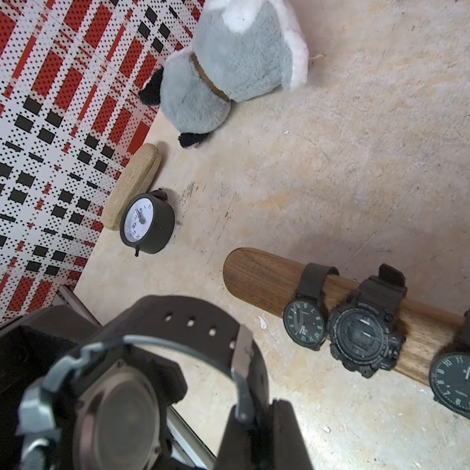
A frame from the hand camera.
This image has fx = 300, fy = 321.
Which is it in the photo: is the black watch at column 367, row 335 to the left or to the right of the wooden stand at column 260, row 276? Right.
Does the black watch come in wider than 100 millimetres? No.
